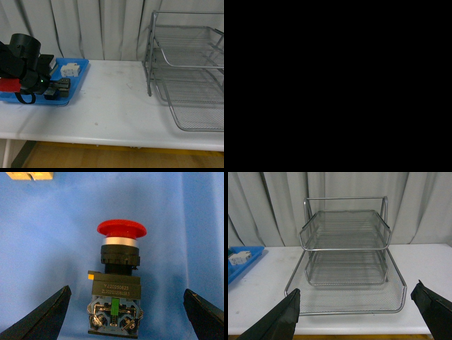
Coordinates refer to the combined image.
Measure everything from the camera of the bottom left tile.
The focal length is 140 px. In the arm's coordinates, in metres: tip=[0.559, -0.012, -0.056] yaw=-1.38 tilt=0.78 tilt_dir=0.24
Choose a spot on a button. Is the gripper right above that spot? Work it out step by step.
Button: at (116, 277)
Going straight down, the gripper lands at: (124, 287)
Offset right in the image: about -0.006 m
Offset up in the image: about 0.005 m
Image right, in the arm's axes = (cos(yaw), sin(yaw)) = (cos(-1.38), sin(-1.38)) = (0.190, -0.982)
Image up, in the arm's axes = (-sin(yaw), cos(yaw)) = (0.982, 0.190)
Move = offset right * image right + offset up * image up = -0.006 * (0.190, -0.982) + 0.005 * (0.982, 0.190) = (0.004, 0.007) m
Target = tip + move = (0.559, -0.012) + (0.004, 0.007) = (0.563, -0.005) m
Length of the move = sqrt(0.004^2 + 0.007^2) = 0.008 m
Lined up (within 0.02 m)? 0.008 < 0.02, so yes
